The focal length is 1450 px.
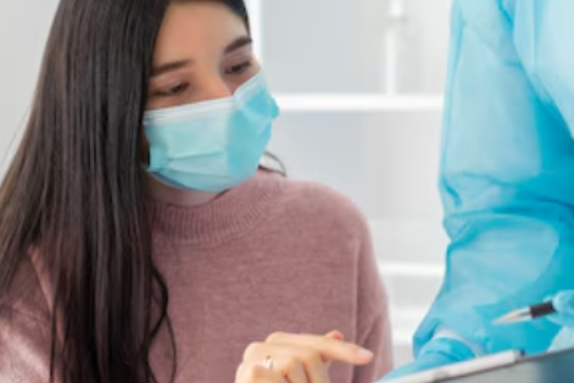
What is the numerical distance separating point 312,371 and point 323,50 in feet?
4.97

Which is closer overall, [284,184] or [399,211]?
[284,184]

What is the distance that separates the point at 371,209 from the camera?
2870 mm

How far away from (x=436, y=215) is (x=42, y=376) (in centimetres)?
137

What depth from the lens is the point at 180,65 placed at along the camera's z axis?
157cm

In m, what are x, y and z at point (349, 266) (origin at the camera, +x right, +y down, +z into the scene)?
(0.07, 0.09, 1.68)

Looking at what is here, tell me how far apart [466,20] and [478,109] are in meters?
0.08

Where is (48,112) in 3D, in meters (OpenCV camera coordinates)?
(-0.26, -0.09, 1.62)

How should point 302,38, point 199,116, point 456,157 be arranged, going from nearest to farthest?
point 456,157
point 199,116
point 302,38

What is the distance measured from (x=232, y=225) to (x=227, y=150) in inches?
4.7

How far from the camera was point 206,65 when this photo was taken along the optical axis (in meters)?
1.57

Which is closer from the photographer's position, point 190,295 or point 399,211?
point 190,295

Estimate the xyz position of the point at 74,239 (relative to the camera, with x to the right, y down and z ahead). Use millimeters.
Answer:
(-227, 51, 1583)

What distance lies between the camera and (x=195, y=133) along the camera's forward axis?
1568 millimetres

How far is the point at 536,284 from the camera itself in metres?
1.27

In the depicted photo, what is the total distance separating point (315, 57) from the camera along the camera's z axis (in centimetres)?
271

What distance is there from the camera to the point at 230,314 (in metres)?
1.63

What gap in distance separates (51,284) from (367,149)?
1.35m

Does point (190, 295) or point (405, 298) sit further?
point (405, 298)

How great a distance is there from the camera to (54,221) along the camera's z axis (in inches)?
63.4

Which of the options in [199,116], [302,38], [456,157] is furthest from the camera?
[302,38]

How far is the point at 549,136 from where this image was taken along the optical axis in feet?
4.22

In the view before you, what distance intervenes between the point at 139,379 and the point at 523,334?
0.48 m
